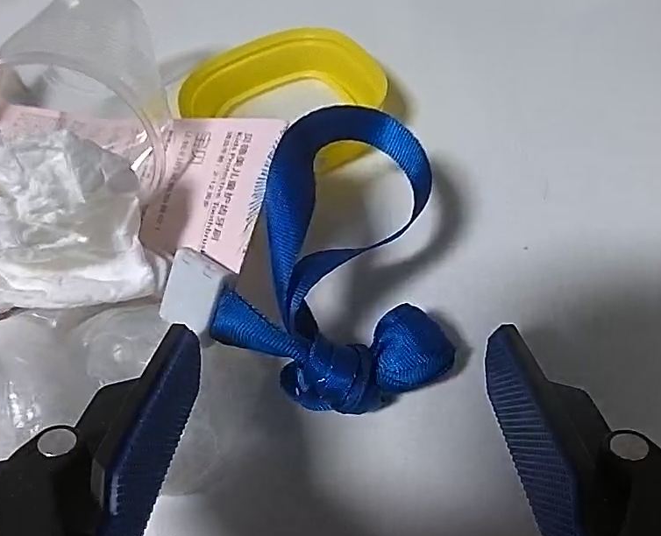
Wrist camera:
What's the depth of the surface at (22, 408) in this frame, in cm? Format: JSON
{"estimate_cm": 9.9}
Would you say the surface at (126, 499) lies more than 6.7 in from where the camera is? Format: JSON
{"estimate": false}
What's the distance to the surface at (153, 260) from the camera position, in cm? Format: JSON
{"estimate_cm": 13.7}
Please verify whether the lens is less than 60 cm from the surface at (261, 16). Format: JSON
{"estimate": true}
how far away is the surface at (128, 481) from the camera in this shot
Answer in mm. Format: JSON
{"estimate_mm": 74}
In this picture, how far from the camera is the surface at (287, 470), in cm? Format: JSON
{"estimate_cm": 12.9}
